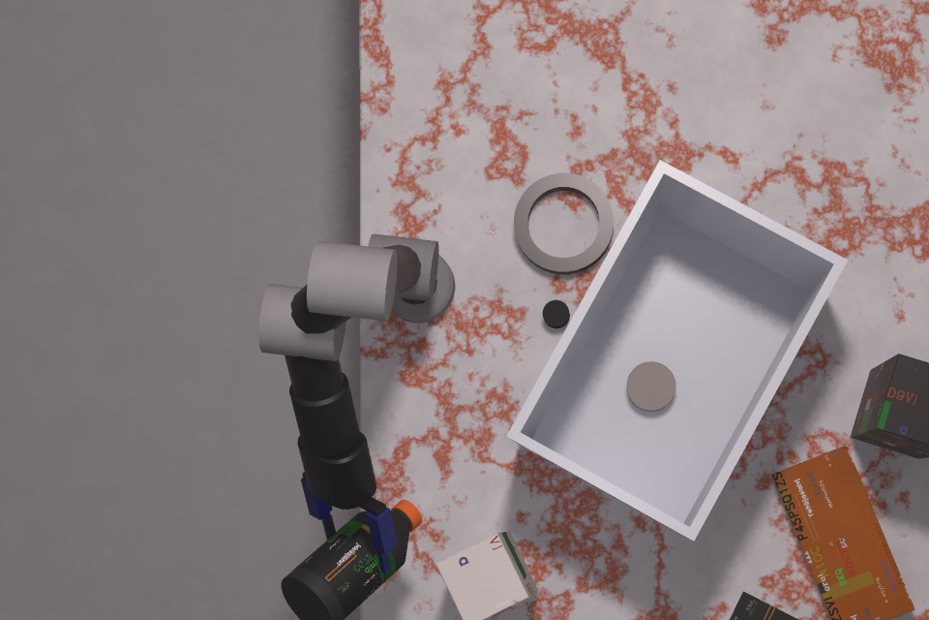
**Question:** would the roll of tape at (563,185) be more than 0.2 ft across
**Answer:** Yes

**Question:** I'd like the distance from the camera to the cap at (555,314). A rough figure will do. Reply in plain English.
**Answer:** It's roughly 7 ft from the lens.

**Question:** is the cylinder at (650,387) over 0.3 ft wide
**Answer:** No

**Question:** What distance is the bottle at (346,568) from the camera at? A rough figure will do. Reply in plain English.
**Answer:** Its depth is about 6 ft.

